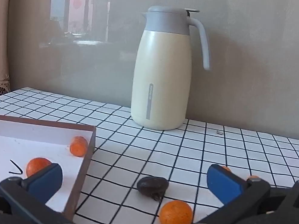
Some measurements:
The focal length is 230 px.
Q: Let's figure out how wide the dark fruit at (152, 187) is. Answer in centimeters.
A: ~4.0 cm.
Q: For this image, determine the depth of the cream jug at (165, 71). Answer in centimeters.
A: ~45.7 cm.
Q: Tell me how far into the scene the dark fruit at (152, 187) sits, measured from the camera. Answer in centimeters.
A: ~28.5 cm.
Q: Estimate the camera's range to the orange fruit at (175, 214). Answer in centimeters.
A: ~22.9 cm.
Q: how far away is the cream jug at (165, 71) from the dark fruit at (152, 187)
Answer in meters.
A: ~0.256 m.
